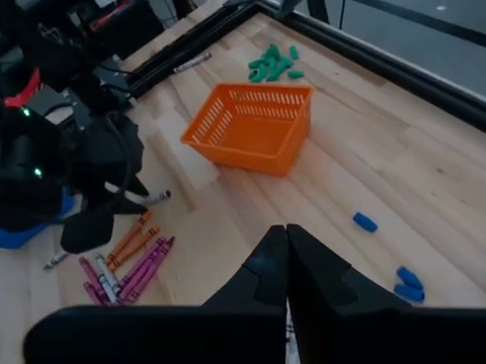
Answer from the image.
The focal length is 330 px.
Looking at this image, is the gripper to the left of the orange basket near 247,130?
Options: Yes | No
No
Is the magenta crayon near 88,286 to the left or right of the orange basket near 247,130 in the image?
Options: left | right
left
On screen, must the magenta crayon move down or up to reach the orange basket near 247,130?
Options: down | up
up
